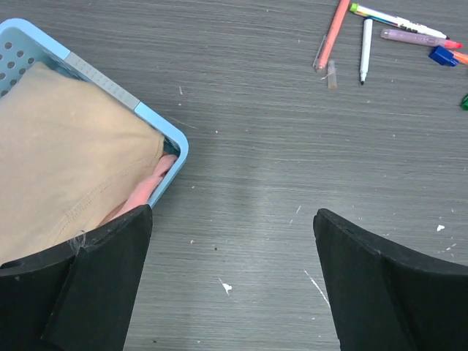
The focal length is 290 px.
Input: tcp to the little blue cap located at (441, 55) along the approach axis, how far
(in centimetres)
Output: around 26.5 centimetres
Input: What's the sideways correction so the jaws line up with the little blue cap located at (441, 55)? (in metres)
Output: 0.262 metres right
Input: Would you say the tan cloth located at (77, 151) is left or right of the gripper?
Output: left
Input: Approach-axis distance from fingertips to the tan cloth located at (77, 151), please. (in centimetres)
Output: around 11.0 centimetres
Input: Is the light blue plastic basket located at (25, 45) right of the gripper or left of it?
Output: left
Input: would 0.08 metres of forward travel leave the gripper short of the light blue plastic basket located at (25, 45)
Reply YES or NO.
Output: YES
